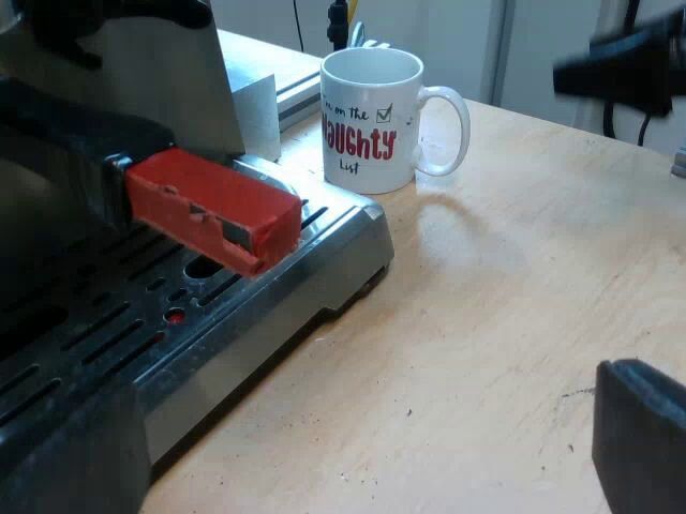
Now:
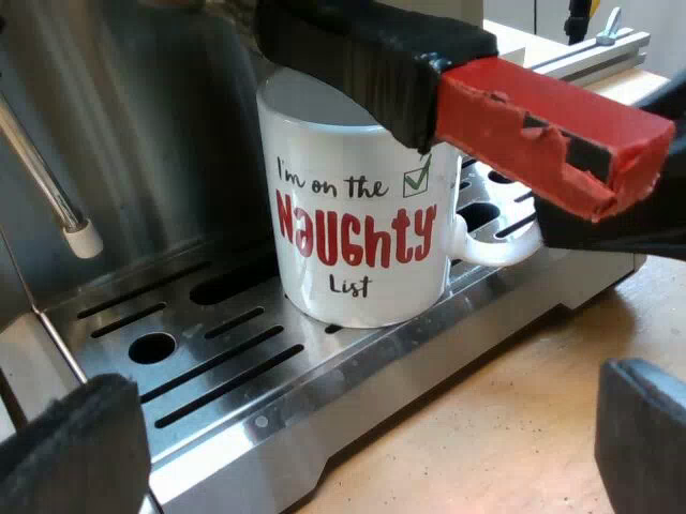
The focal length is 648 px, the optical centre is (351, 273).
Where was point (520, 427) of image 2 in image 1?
[302, 422]
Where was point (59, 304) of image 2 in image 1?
out of view
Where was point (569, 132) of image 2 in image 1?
[220, 216]
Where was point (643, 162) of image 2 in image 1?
[276, 233]
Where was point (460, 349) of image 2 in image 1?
[238, 366]
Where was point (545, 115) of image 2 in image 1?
[204, 202]
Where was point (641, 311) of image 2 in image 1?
[395, 300]
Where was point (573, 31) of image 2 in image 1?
[336, 38]
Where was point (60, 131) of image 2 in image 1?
out of view
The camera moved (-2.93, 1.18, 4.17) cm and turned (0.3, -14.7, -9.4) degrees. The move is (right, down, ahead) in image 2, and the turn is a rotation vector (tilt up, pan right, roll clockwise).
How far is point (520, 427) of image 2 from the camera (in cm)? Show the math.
In image 1: (302, 422)
Lens distortion: small
With the camera's turn undone = (302, 422) rotated by (-0.3, 14.7, 9.4) degrees = (444, 431)
Disparity in x = 444 − 520 = -76 px
Pixels from centre = 444 − 351 = 93 px
Depth = (focal length × move right − pixels from centre × move ahead) / disparity = (648 × (-2.93) − 93 × 4.17) / (-76) = (-1898.64 − 387.81) / (-76) = -2286.45 / (-76) = 30.1 cm
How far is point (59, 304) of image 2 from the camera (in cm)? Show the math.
In image 1: out of view, so can't triangulate
Depth ≈ 30.2 cm
